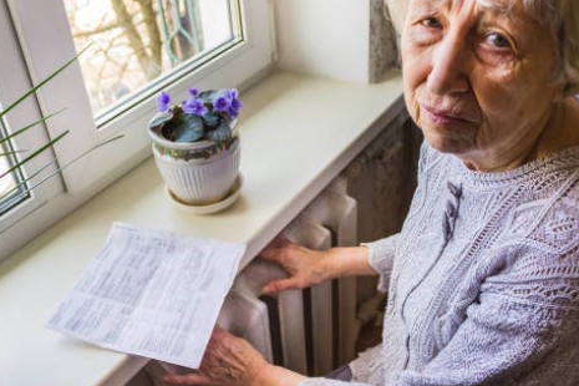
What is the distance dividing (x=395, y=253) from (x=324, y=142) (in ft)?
0.87

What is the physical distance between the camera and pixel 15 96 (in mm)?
903

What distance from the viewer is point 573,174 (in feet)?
2.60

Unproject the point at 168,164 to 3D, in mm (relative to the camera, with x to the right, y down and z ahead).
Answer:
(-194, -45, 965)

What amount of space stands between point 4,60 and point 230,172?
0.38 meters

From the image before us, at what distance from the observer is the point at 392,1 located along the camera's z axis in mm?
911

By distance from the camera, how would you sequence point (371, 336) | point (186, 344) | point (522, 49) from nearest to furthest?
point (522, 49), point (186, 344), point (371, 336)

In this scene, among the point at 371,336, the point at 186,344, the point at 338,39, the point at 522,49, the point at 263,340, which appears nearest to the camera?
the point at 522,49

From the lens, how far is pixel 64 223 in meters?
1.05

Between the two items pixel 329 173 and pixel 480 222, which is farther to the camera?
pixel 329 173

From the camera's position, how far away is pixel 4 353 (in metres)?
0.84

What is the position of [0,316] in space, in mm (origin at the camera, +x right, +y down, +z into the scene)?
(-422, 181, 885)

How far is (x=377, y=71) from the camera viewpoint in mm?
1428

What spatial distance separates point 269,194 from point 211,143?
195mm

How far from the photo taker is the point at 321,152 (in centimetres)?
119

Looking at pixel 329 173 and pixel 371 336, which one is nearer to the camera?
pixel 329 173

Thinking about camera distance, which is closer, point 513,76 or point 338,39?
point 513,76

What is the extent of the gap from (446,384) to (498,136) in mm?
337

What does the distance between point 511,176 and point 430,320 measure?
254mm

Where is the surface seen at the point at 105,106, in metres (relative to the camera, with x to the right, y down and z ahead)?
(-0.34, -0.16, 1.11)

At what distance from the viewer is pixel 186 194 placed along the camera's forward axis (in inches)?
40.1

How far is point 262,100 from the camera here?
55.0 inches

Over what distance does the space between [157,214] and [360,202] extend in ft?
2.08
